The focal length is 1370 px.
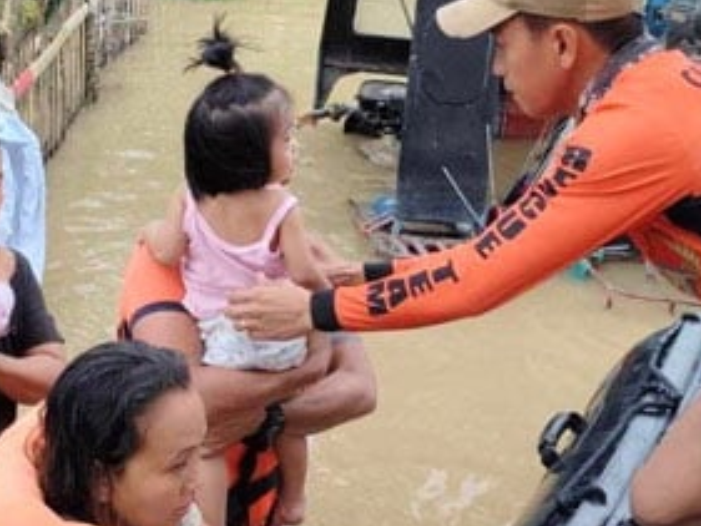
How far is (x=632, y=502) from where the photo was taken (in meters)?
3.08

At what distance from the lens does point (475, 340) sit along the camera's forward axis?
5.66 m

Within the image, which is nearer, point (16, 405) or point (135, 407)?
point (135, 407)

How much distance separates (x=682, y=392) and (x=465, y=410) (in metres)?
1.39

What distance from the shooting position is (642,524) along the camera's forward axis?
3059mm

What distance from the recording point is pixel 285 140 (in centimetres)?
332

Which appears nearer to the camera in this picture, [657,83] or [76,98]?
[657,83]

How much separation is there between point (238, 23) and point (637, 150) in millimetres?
7778

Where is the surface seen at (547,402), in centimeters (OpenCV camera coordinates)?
(73, 52, 520)

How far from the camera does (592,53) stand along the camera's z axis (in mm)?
2775

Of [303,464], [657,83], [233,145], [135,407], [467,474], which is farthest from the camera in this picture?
[467,474]

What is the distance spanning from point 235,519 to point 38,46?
3.62 m

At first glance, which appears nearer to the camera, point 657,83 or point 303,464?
point 657,83

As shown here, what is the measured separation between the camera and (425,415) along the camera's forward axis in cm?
500

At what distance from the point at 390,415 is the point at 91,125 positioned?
3340mm

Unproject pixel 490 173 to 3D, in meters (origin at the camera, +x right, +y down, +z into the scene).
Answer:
(0.63, -0.41, 6.32)

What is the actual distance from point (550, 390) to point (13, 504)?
3533mm

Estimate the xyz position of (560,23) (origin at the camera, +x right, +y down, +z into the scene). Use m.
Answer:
(0.41, -0.47, 2.73)

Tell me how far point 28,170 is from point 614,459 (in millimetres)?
2133

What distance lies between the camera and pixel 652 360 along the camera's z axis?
3920mm

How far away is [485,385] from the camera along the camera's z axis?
5.28m

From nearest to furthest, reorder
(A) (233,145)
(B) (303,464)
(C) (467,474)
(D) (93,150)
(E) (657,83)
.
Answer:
1. (E) (657,83)
2. (A) (233,145)
3. (B) (303,464)
4. (C) (467,474)
5. (D) (93,150)

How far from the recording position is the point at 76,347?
5158mm
